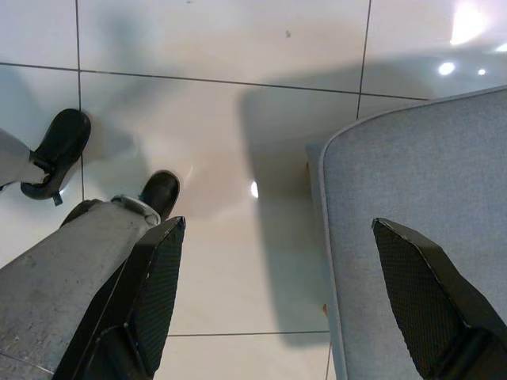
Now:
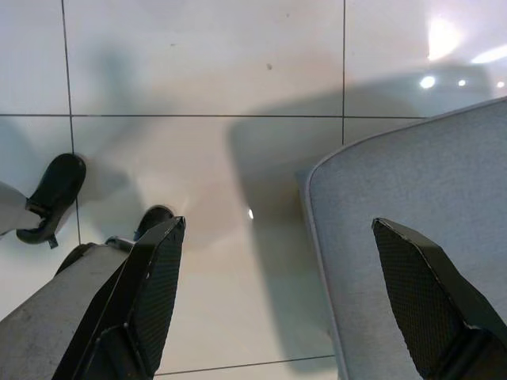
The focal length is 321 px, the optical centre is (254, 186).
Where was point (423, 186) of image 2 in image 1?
[442, 166]
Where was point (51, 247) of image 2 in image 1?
[56, 204]
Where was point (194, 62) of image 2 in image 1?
[210, 23]
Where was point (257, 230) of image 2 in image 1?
[263, 203]
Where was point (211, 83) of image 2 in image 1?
[226, 46]
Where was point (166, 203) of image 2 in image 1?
[172, 169]
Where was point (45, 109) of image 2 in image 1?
[52, 61]
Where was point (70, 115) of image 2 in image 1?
[79, 70]
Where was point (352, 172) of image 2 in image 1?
[370, 146]
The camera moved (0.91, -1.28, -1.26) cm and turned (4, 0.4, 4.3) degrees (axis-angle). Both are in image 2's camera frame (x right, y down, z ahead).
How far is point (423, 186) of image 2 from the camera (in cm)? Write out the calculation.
Match in image 1: (442, 166)
Lens distortion: small
With the camera's turn undone = (442, 166) rotated by (-4, -0.4, -4.3) degrees = (437, 175)
Disparity in x = 437 - 423 = 14 px
Pixels from centre = 437 - 254 = 183 px
Depth = (focal length * move right - pixels from centre * move ahead) / disparity = (321 * 0.91 - 183 * (-1.26)) / 14 = (292.11 - (-230.58)) / 14 = 522.69 / 14 = 37.3 cm
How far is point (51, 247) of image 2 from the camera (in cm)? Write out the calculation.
Match in image 1: (56, 204)
Lens distortion: small
With the camera's turn undone = (56, 204) rotated by (-4, -0.4, -4.3) degrees = (54, 242)
Disparity in y = 242 - 247 = -5 px, too small to triangulate
Estimated depth ≈ 61.7 cm
